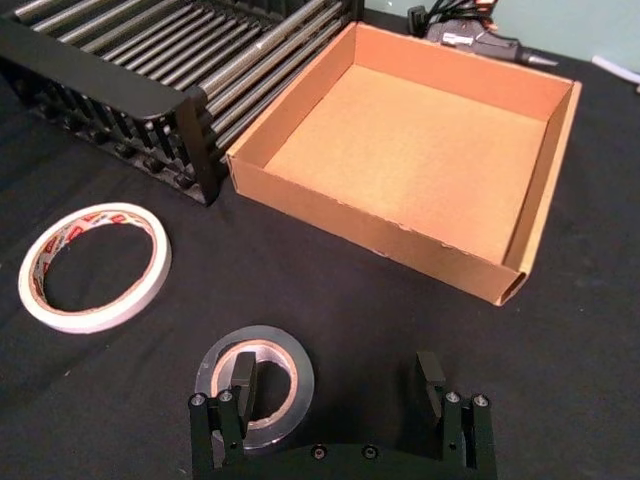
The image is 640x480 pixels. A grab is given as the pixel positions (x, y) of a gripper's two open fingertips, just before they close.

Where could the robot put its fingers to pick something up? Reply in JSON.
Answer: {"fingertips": [[15, 325], [66, 290]]}

